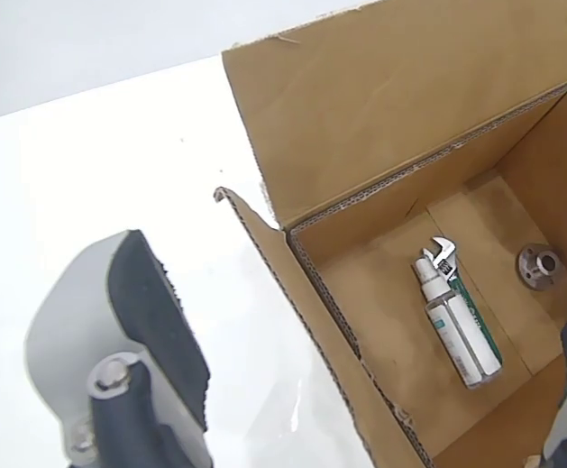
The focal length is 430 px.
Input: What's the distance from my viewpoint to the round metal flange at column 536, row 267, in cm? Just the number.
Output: 43.9
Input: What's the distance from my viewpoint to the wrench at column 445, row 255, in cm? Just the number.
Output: 44.6
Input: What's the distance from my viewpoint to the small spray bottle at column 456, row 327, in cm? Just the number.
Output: 39.9
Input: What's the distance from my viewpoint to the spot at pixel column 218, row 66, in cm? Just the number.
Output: 52.5
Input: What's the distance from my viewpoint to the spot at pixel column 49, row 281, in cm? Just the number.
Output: 44.3
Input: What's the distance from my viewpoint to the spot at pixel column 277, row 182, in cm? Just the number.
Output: 27.9
